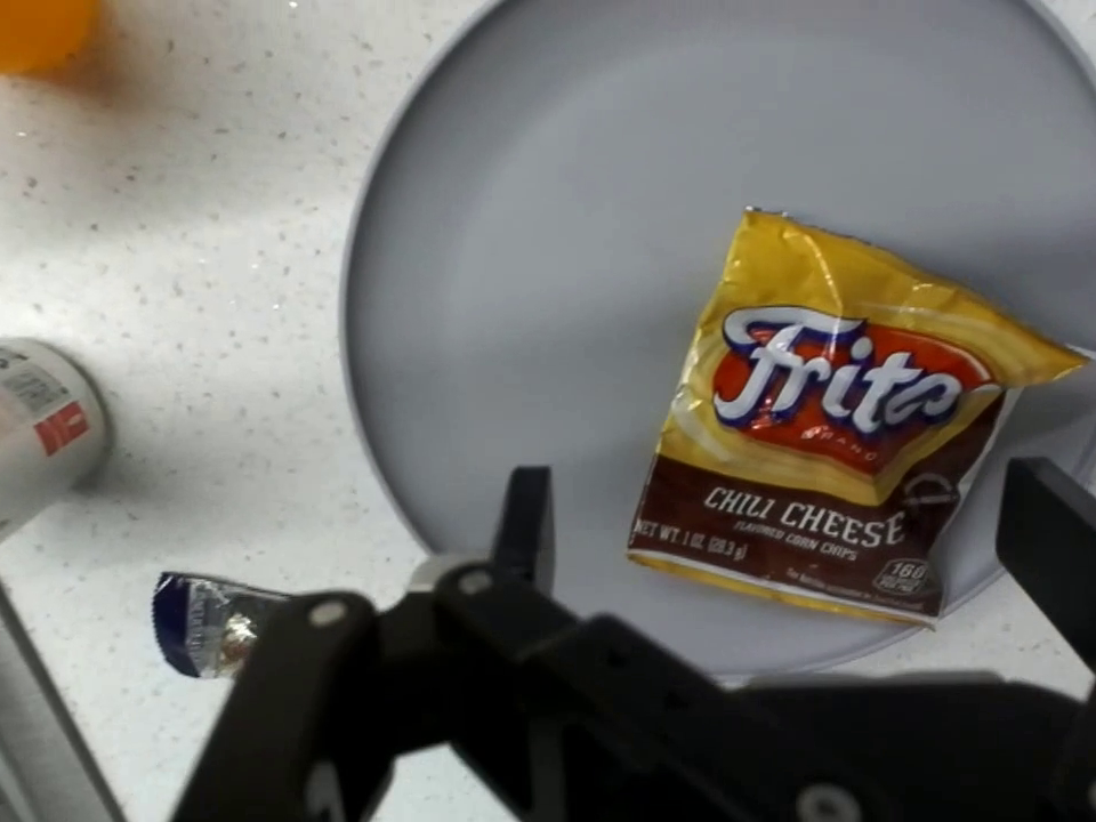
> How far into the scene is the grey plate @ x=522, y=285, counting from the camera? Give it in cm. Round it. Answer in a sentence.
The range from the camera to the grey plate @ x=522, y=285 is 28 cm.
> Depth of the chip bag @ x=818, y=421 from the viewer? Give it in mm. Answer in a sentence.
The chip bag @ x=818, y=421 sits 280 mm from the camera.
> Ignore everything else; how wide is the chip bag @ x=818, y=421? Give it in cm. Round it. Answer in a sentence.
The width across the chip bag @ x=818, y=421 works out to 11 cm.
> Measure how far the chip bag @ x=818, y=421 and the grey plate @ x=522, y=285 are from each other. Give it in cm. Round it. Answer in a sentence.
As the crow flies, the chip bag @ x=818, y=421 to the grey plate @ x=522, y=285 is 11 cm.
